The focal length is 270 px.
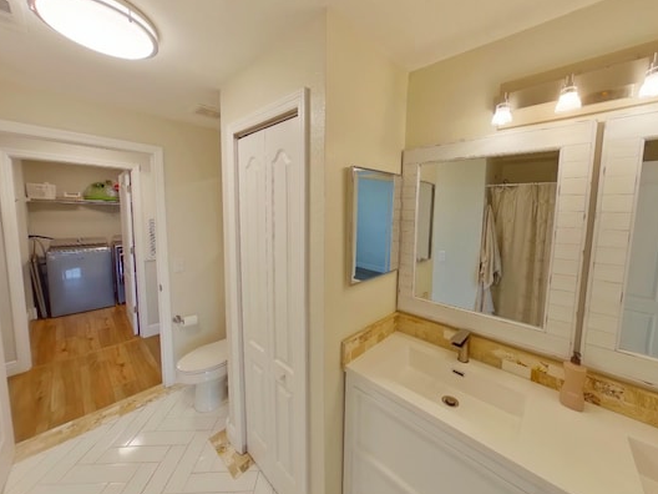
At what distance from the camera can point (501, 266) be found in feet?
4.23

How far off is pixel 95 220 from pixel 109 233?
0.96ft

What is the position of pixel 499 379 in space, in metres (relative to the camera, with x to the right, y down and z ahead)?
(0.75, 0.58, 1.22)

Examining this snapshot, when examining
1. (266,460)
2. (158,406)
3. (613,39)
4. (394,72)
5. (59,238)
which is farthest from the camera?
(59,238)

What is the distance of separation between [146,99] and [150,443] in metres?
2.33

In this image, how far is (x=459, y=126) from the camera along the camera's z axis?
1308mm

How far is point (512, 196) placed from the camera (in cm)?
122

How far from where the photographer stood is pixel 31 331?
11.6ft

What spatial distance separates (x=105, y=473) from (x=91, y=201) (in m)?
3.89

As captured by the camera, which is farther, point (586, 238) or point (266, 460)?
point (266, 460)

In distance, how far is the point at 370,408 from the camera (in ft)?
4.08

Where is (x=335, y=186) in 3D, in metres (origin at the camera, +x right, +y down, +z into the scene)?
(0.03, -0.26, 1.13)

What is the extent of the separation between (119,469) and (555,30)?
3.19m

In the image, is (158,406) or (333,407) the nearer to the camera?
(333,407)

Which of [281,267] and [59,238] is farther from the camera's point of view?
[59,238]

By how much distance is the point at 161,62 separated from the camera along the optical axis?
1.38 metres

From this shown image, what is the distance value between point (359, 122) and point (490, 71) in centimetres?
66

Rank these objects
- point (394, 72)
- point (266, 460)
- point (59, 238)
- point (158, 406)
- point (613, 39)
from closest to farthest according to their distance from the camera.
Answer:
point (613, 39) < point (394, 72) < point (266, 460) < point (158, 406) < point (59, 238)

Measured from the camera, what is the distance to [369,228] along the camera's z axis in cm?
133

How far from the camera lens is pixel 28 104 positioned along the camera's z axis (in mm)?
1661

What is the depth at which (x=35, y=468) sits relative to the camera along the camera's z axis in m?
1.76

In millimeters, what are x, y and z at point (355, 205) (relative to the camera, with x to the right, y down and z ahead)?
(124, -192, 1202)

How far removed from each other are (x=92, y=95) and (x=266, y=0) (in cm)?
159
